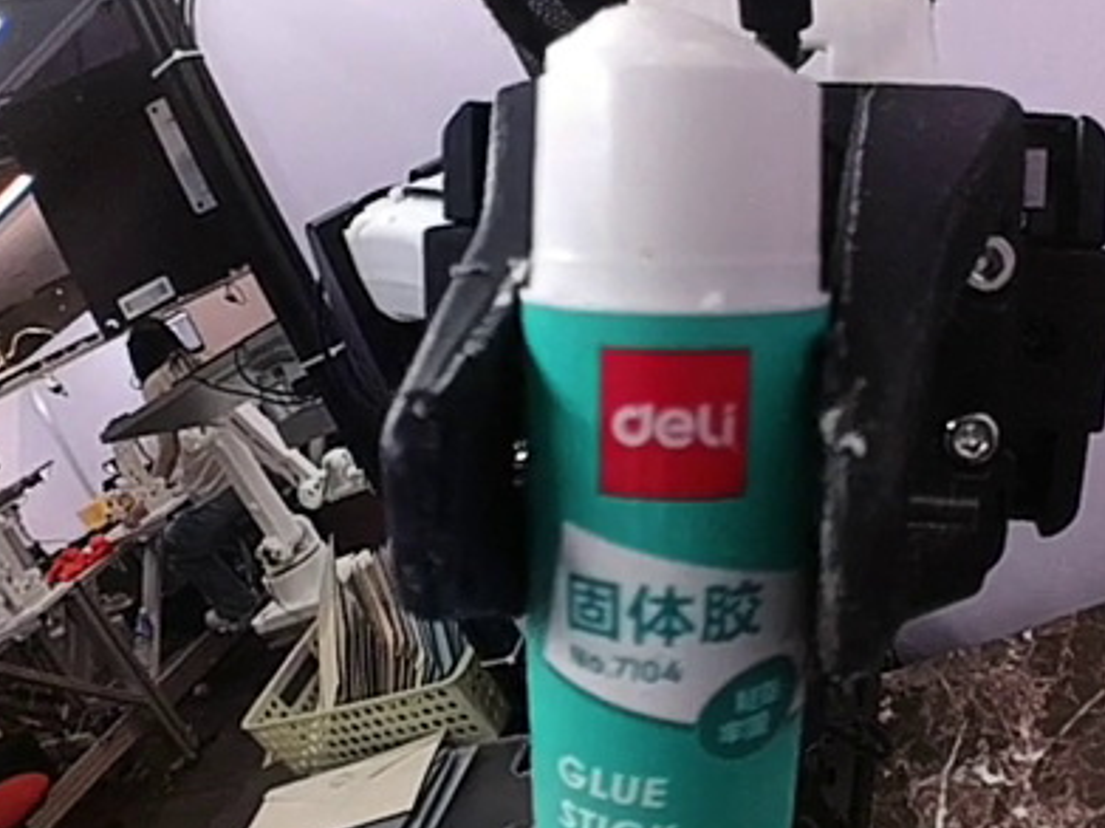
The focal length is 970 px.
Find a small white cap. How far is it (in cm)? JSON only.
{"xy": [676, 139], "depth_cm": 6.1}
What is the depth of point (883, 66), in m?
0.14
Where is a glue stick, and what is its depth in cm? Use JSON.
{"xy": [671, 295], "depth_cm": 6.1}
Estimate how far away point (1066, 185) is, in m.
0.13
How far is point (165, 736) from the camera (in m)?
3.05
